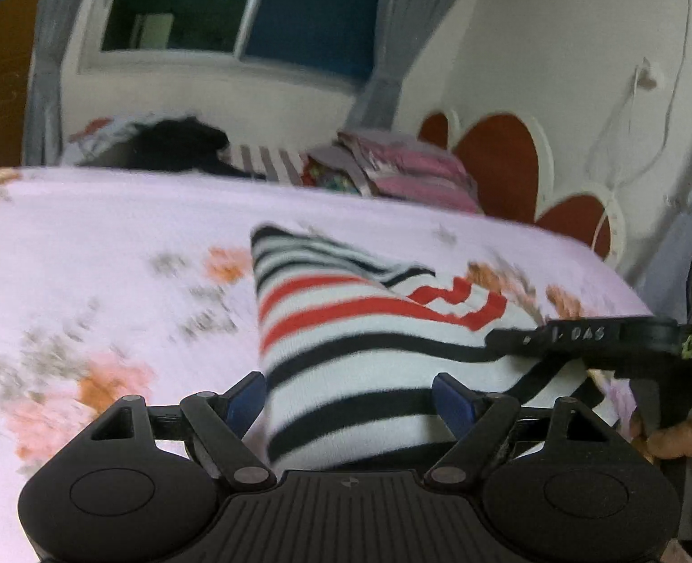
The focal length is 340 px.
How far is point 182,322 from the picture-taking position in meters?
0.252

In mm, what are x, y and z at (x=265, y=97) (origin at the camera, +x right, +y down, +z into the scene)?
(-422, -970, 1547)

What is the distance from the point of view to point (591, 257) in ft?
2.365

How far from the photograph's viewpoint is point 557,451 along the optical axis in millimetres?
59

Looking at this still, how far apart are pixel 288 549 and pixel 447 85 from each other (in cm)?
221.4

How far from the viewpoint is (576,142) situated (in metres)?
0.999

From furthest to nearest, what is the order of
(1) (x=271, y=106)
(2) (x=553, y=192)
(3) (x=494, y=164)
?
(1) (x=271, y=106) → (3) (x=494, y=164) → (2) (x=553, y=192)

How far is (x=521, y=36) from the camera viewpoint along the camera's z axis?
1.200 meters

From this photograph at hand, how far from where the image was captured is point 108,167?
2.772ft

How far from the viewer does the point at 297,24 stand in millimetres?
1395

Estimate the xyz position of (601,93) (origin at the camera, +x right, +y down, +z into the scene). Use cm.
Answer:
(98.2, -74.9, 86.4)

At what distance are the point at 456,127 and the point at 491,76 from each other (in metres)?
0.371

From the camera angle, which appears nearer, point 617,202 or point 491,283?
point 491,283

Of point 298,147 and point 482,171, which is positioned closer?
point 482,171

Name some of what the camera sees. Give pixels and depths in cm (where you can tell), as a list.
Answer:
- sweater (351, 346)
- rounded red headboard (504, 161): 128.1 cm
- pink flowered bedsheet (103, 238): 30.0 cm

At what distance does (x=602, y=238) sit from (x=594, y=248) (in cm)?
4.6

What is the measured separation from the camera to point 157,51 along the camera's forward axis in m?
1.203

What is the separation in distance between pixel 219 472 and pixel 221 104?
1821mm
